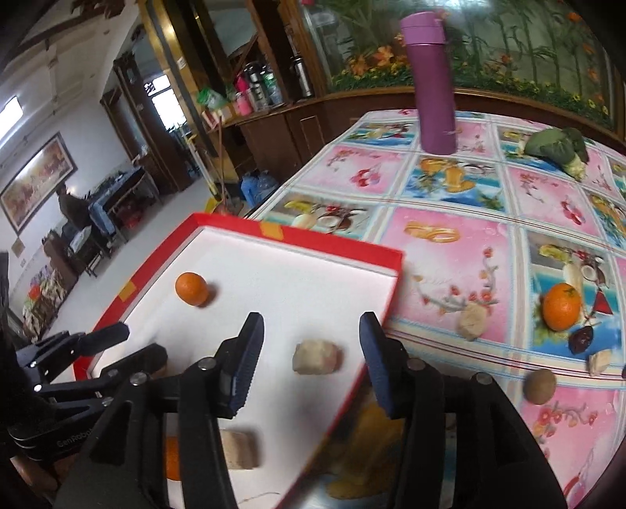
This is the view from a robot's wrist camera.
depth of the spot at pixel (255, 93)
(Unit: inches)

approximately 55.1 in

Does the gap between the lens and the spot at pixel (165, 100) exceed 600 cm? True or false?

false

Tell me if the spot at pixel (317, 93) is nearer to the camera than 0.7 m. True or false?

false

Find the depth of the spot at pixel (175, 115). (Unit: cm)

approximately 354.3 cm

